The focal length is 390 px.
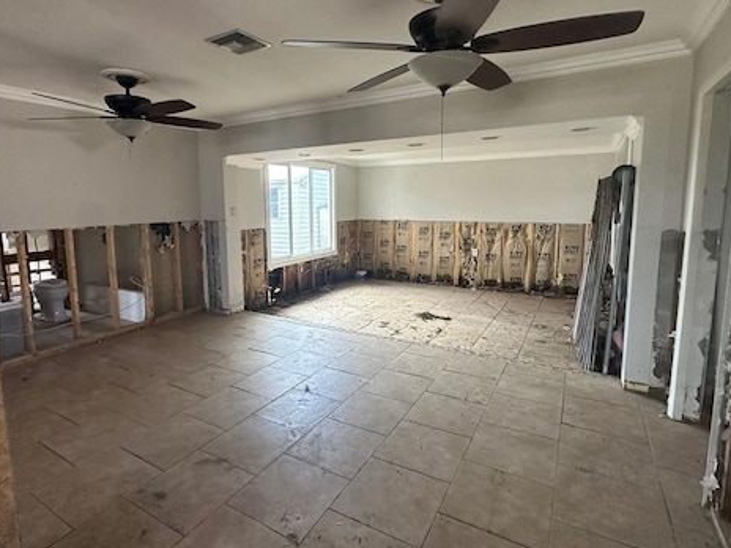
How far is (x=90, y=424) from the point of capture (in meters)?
2.72

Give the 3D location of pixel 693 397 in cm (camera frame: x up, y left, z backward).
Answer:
(-84, -226, -301)

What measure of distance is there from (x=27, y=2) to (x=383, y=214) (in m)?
6.77

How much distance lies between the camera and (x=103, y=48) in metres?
2.44

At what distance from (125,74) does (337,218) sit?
5139 millimetres

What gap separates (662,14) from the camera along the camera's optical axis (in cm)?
241

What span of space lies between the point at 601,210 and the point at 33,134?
5.67 metres

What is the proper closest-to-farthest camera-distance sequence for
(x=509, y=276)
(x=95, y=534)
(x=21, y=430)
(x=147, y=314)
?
(x=95, y=534)
(x=21, y=430)
(x=147, y=314)
(x=509, y=276)

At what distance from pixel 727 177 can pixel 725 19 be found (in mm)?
983

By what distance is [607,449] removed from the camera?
8.79 ft

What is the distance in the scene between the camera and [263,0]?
1.96m

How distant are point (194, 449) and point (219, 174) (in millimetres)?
3700

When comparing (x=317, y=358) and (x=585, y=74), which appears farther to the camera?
(x=317, y=358)

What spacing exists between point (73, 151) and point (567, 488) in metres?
5.11

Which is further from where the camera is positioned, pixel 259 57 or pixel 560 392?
pixel 560 392

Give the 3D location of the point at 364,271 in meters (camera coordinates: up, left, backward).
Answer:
(0.09, 0.07, -8.48)

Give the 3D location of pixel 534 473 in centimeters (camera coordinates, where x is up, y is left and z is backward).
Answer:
(-112, -95, -243)

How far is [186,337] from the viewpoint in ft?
14.7

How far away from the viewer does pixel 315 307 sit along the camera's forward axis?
19.9ft

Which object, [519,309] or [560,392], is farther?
[519,309]

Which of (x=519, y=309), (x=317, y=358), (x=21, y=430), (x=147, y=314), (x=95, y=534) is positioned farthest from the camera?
(x=519, y=309)

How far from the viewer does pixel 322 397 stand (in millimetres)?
3197

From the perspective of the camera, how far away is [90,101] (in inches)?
144
